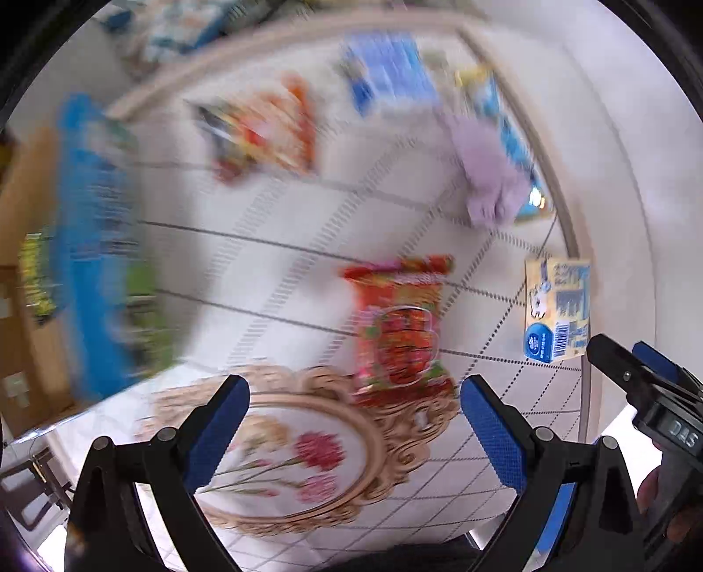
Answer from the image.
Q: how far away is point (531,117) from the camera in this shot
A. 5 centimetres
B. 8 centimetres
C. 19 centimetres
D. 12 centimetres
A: C.
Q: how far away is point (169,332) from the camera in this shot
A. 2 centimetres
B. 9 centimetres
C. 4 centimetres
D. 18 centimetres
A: D.
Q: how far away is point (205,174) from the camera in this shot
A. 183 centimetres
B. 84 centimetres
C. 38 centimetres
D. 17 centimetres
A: D.
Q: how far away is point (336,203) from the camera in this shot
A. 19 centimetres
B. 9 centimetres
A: A.
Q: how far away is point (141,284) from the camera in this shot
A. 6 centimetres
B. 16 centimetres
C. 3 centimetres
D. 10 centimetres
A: B.
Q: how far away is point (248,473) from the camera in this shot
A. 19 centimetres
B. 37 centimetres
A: A.
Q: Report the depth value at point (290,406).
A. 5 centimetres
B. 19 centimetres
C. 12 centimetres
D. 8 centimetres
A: B.
